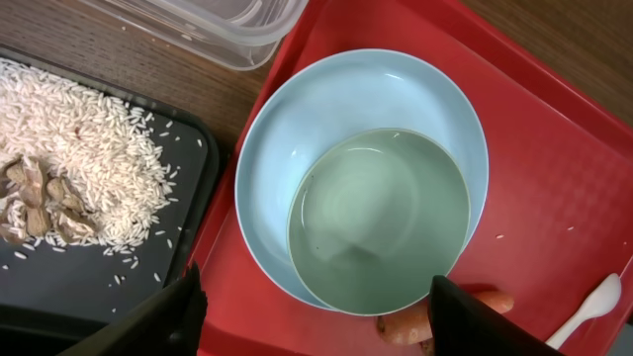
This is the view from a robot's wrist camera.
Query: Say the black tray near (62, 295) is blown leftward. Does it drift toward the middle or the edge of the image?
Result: the edge
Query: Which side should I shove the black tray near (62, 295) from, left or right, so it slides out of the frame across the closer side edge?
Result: right
